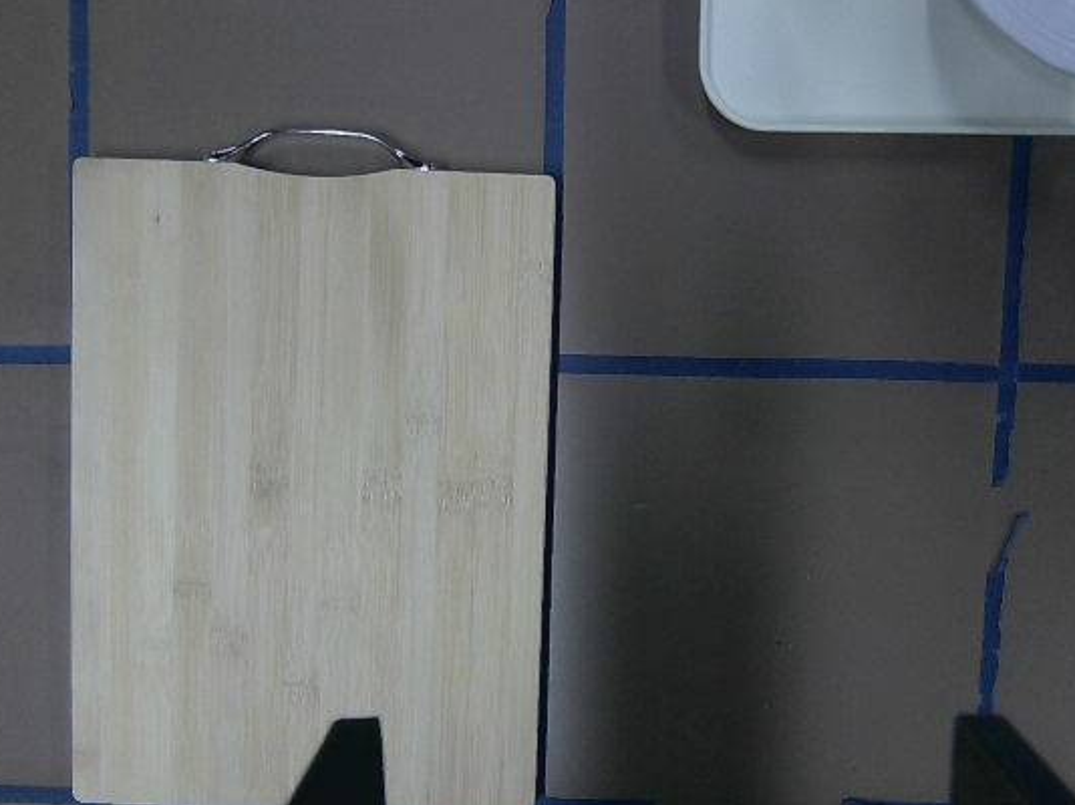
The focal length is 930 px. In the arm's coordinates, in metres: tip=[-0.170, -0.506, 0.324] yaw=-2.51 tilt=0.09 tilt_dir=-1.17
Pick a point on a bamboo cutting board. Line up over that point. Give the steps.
Bamboo cutting board: pixel (311, 357)
Going straight down, the gripper lands at: (604, 498)
Offset right in the picture ≈ -0.145 m
Offset up in the picture ≈ 0.076 m
Picture right, in the arm's axes = (cos(yaw), sin(yaw)) = (cos(-2.51), sin(-2.51)) = (-0.807, -0.590)
Picture up, in the arm's axes = (-sin(yaw), cos(yaw)) = (0.590, -0.807)
Move = offset right × picture right + offset up × picture up = -0.145 × (-0.807, -0.590) + 0.076 × (0.590, -0.807) = (0.162, 0.024) m
New position = tip + move = (-0.170, -0.506) + (0.162, 0.024) = (-0.008, -0.482) m
Distance to move = √(0.162² + 0.024²) = 0.164 m
Lined up already (within 0.02 m)? 0.164 ≥ 0.02, so no
